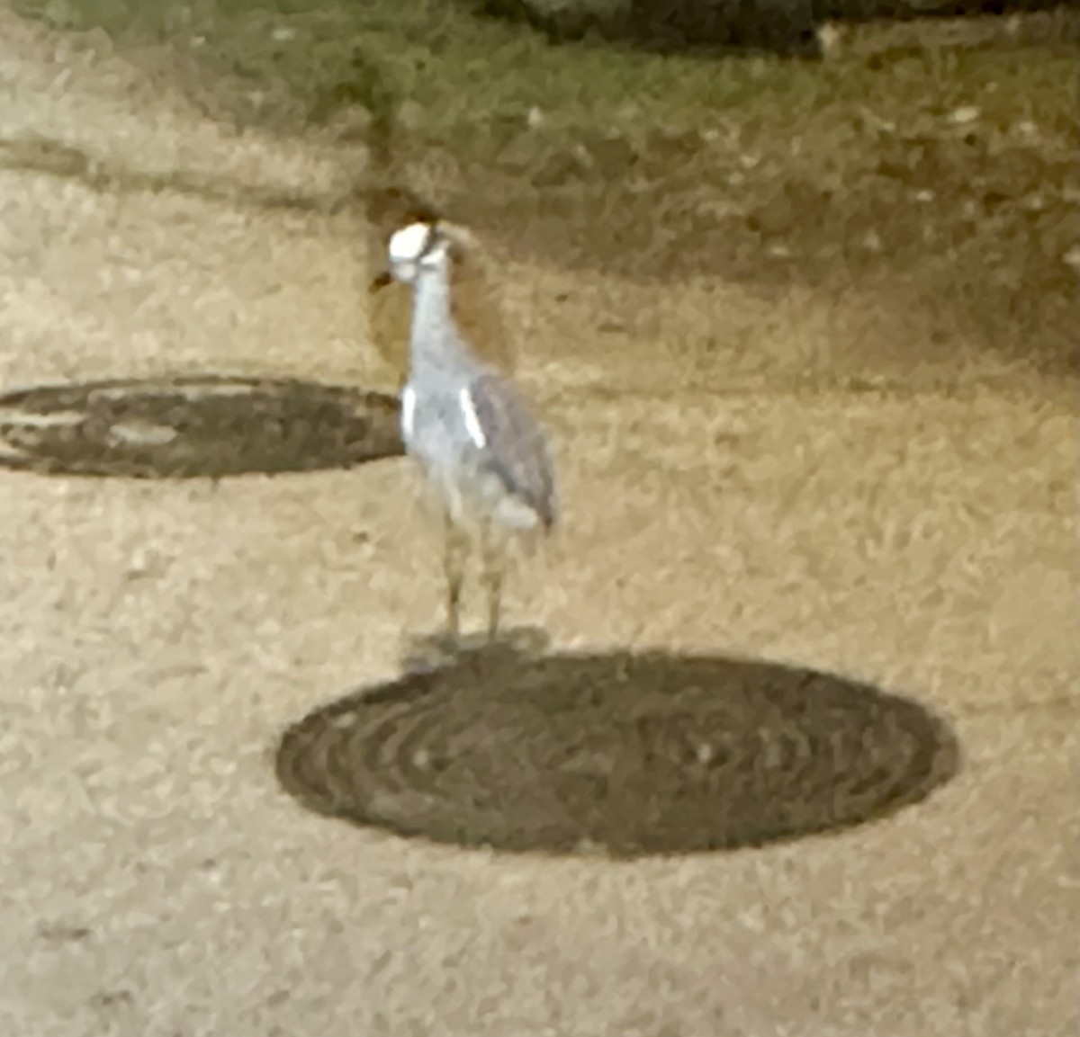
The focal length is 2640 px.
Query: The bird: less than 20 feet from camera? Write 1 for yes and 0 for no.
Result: 1
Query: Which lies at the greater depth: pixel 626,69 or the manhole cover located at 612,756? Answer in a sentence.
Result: The farther one is pixel 626,69.
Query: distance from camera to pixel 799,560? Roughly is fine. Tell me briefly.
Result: Roughly 9 feet.
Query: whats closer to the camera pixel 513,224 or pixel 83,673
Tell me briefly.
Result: Should be pixel 83,673.
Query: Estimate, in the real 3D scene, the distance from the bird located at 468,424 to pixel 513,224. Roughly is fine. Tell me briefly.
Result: 2 feet or so.
